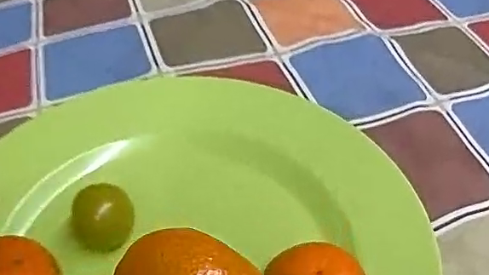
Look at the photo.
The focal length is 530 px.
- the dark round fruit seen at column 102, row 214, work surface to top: 2.9 cm
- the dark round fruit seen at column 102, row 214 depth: 21.2 cm
